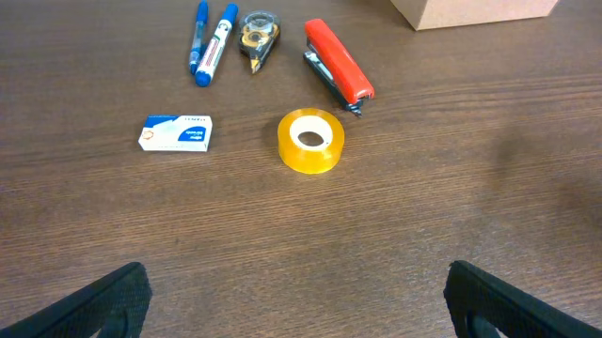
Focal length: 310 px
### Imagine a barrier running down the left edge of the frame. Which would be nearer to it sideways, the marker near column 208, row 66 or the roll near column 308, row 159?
The marker.

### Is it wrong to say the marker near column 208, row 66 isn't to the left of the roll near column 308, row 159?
Yes.

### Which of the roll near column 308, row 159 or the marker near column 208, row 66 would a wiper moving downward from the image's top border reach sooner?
The marker.

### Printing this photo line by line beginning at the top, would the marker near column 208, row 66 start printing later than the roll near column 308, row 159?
No.

